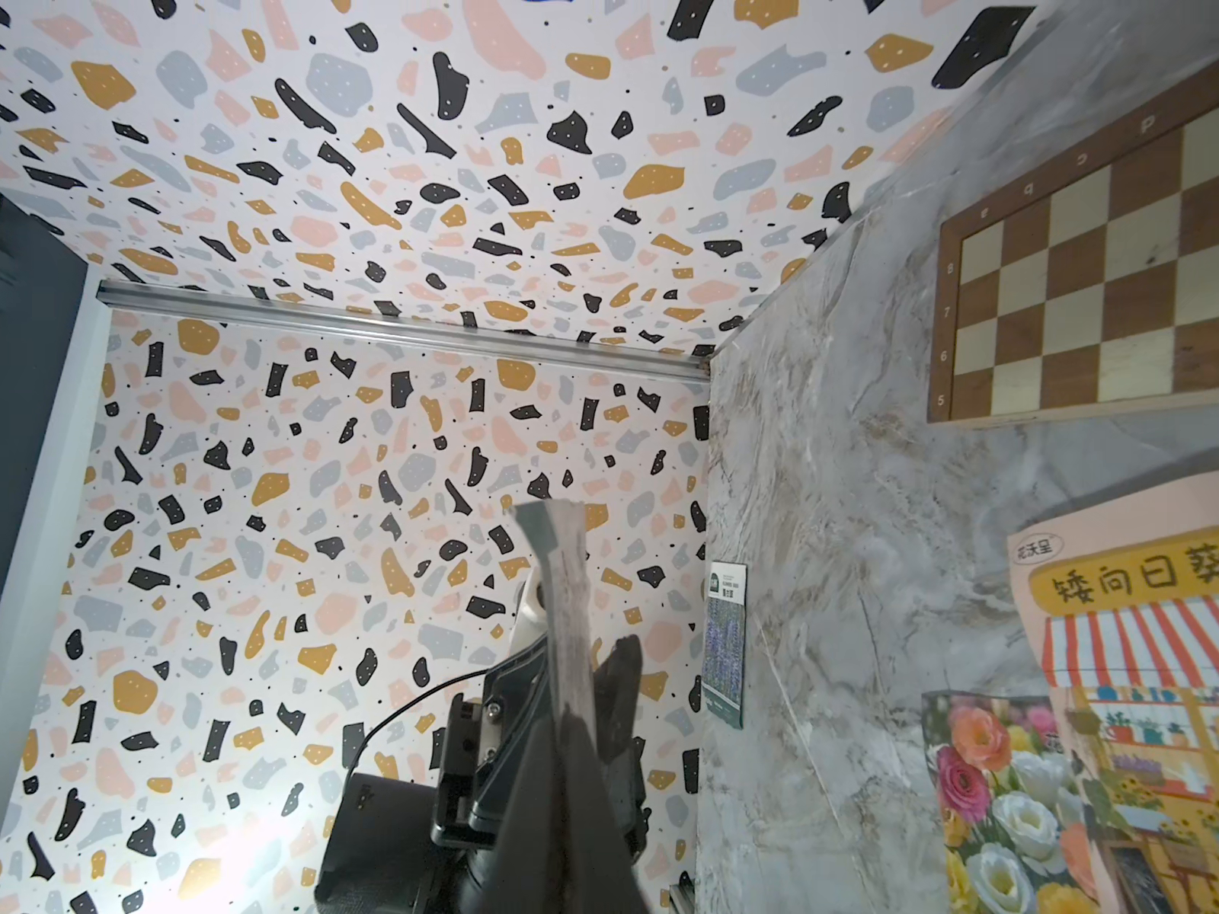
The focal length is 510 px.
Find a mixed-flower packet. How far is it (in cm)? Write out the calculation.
Position in the image: (1014, 829)
Edges: (940, 814), (1077, 793)
Size in the image = √((1077 − 940)² + (814 − 793)²) = 139 px
Physical size ≈ 7.5 cm
Depth = focal length × physical size ÷ size in the image = 510 × 7.5 ÷ 139 = 27.5 cm
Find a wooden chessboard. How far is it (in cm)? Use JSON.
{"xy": [1121, 277], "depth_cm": 22.0}
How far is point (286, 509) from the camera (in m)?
0.791
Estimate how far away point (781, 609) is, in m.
0.517
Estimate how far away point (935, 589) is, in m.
0.334
